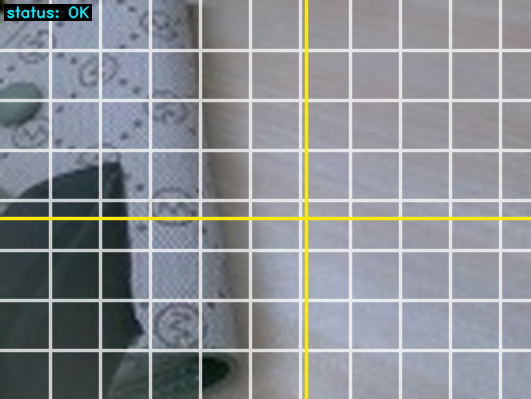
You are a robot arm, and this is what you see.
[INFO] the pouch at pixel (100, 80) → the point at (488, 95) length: 8 cm
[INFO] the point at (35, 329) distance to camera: 7 cm
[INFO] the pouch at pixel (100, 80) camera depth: 17 cm
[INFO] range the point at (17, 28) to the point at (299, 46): 7 cm
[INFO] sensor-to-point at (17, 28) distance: 19 cm
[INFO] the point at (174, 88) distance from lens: 17 cm
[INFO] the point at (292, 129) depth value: 18 cm
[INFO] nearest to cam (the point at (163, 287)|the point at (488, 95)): the point at (163, 287)
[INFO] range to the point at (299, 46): 19 cm
